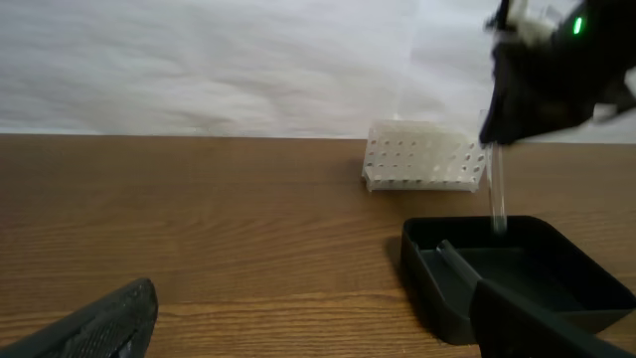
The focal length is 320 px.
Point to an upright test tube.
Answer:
(498, 194)

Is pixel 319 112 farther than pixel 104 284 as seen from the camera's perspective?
Yes

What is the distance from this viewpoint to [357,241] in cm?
38.7

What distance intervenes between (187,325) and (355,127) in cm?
48.3

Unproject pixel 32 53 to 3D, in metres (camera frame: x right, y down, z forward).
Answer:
(-0.447, -0.203, 0.510)

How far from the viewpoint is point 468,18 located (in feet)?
1.87

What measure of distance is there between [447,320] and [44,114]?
696 mm

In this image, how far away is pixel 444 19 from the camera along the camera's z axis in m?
0.56

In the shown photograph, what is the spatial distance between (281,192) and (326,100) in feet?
0.77

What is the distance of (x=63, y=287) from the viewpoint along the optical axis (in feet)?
0.97

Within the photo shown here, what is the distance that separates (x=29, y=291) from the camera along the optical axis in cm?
28.9

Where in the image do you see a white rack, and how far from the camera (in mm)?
[422, 157], 483 mm

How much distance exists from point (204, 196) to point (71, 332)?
0.39 meters

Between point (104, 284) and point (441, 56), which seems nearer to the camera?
point (104, 284)

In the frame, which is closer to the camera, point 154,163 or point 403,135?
point 403,135

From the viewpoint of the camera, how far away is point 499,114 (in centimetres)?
31.1

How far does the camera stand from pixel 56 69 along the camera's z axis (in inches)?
20.71

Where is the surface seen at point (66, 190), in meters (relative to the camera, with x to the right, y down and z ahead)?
(-0.331, 0.014, 0.429)

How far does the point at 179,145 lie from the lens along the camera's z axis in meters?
0.57
